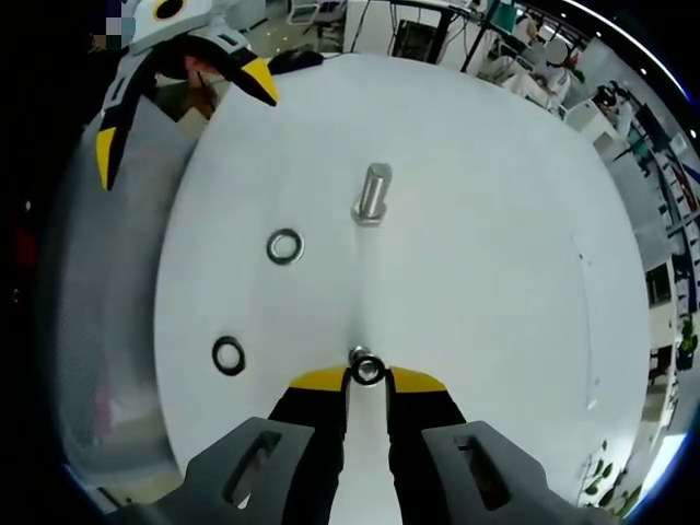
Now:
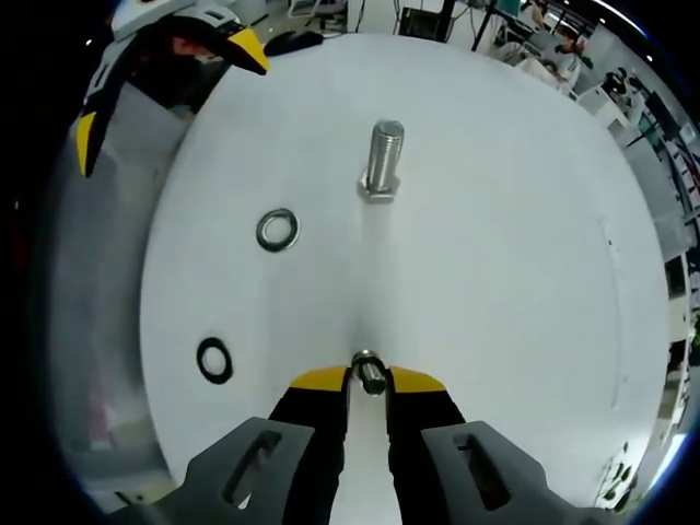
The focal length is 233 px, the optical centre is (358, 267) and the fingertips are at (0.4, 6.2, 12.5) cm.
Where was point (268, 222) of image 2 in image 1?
[276, 239]
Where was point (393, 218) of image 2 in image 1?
[380, 238]
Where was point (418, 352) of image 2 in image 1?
[404, 352]
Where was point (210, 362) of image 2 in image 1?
[224, 357]
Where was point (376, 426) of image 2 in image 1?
[376, 425]
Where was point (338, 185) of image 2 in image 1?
[336, 209]
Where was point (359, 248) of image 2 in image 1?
[354, 264]
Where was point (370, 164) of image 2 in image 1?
[363, 195]
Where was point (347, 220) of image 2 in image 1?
[343, 239]
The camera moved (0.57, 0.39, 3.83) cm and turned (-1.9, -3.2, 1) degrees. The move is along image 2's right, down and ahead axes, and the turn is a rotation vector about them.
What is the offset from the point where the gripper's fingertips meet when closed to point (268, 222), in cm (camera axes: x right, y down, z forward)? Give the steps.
Same point in image 1: (276, 239)
Lens distortion: small
Without the rotation = (276, 239) rotated by (1.9, 3.2, -1) degrees = (290, 233)
Disparity in x = 290 - 268 = 22 px
Pixels from centre = 290 - 358 = -68 px
Depth = (focal length · move right - pixels from centre · move ahead) / disparity = (233 · 0.57 - (-68) · 3.83) / 22 = (132.81 - (-260.44)) / 22 = 393.25 / 22 = 17.9 cm
Right of the camera ≈ -7.4 cm
Down from the camera ≈ -3.7 cm
Offset = (right, down, depth) - fingertips = (-7.4, -3.7, 17.9) - (0.4, 6.2, 12.5) = (-7.8, -9.9, 5.4) cm
Between the fingers? no
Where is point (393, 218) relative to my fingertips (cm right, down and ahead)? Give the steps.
Same point in image 1: (380, 238)
Lens distortion: too large to triangulate
Estimated depth ≈ 17.5 cm
Right of the camera = (x - centre x) · depth / focal length = (393 - 358) · 17.5 / 233 = 2.6 cm
Down from the camera = (y - centre y) · depth / focal length = (218 - 267) · 17.5 / 233 = -3.7 cm
Offset = (right, down, depth) - fingertips = (2.6, -3.7, 17.5) - (0.4, 6.2, 12.5) = (2.2, -9.9, 5.0) cm
Between the fingers? no
